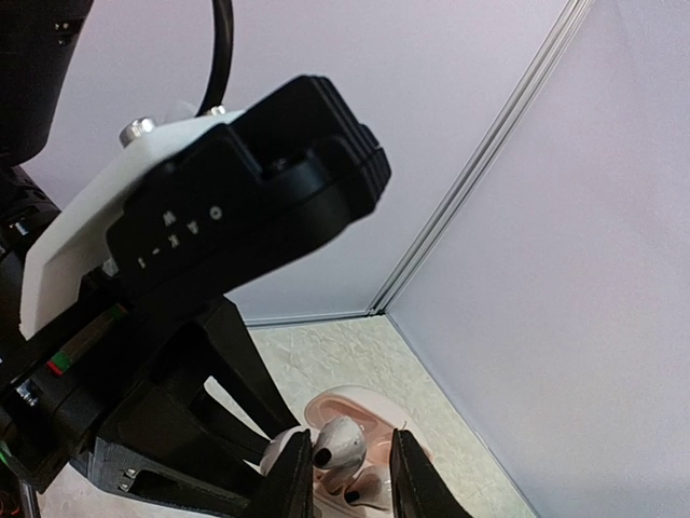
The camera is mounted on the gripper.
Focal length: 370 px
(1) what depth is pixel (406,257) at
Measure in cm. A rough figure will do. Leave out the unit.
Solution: 80
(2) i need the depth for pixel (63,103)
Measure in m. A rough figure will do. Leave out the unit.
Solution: 0.27
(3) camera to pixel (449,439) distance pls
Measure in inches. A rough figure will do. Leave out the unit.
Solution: 24
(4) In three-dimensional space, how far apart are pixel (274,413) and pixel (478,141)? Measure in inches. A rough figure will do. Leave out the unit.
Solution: 26
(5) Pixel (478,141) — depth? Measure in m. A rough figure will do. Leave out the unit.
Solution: 0.66
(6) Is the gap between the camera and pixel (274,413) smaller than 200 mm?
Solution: yes
